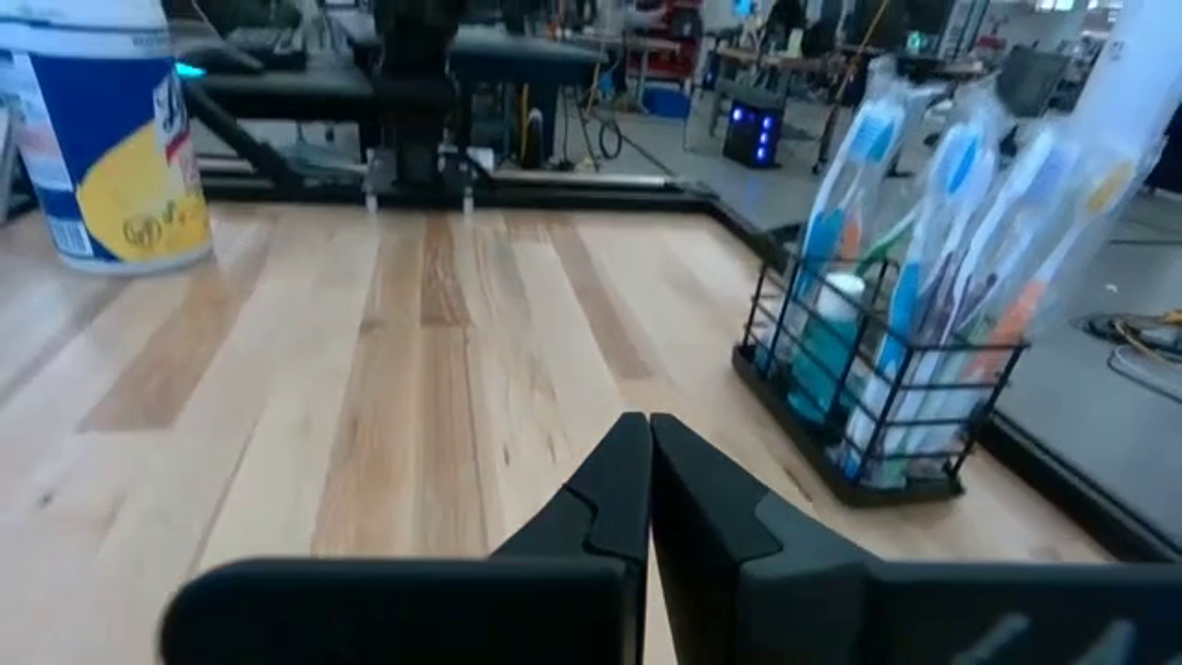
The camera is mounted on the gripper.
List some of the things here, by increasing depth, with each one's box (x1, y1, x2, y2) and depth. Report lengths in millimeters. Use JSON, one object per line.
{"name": "wrapped toothbrush", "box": [837, 91, 1007, 486], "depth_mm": 280}
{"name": "black wire basket", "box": [731, 251, 1027, 508], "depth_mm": 308}
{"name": "teal bottle", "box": [789, 273, 866, 423], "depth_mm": 362}

